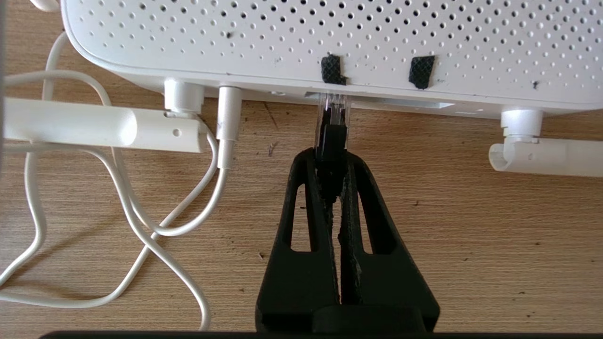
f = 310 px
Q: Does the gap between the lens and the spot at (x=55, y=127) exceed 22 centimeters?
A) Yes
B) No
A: B)
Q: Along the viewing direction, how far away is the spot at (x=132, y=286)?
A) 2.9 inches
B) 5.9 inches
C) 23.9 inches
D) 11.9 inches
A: B)
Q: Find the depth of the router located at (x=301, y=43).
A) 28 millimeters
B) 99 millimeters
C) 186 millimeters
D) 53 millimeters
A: B)
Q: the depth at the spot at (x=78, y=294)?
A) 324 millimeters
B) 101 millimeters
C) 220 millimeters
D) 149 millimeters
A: D)
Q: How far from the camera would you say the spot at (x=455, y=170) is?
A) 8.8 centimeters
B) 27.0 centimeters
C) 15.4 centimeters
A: C)
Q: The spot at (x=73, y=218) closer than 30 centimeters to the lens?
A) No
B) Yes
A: B)
